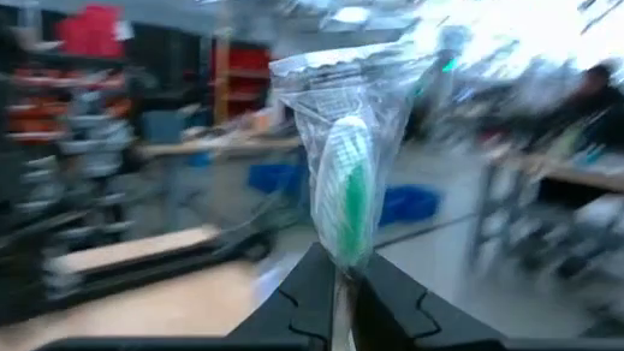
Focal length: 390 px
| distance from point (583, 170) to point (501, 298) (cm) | 86 |
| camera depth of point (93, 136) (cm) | 195 |
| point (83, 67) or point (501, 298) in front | point (83, 67) |
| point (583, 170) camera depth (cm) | 214 |
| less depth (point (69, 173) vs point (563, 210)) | point (69, 173) |
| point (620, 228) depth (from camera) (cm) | 216 |
